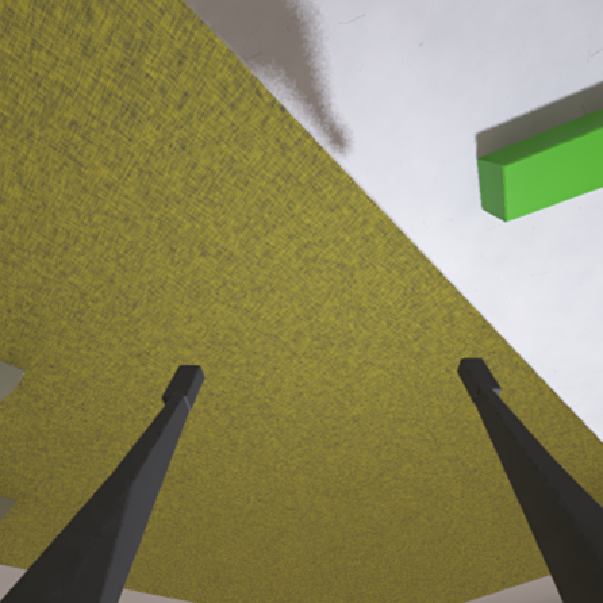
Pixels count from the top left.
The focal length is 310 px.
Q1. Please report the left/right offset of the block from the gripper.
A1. 6.2 inches right.

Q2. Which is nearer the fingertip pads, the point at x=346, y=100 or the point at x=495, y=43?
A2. The point at x=346, y=100.

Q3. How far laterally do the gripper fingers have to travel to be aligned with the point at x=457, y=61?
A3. 3.3 inches right.

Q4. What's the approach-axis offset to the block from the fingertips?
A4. 4.8 inches.

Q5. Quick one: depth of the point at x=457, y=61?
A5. 7.6 inches.

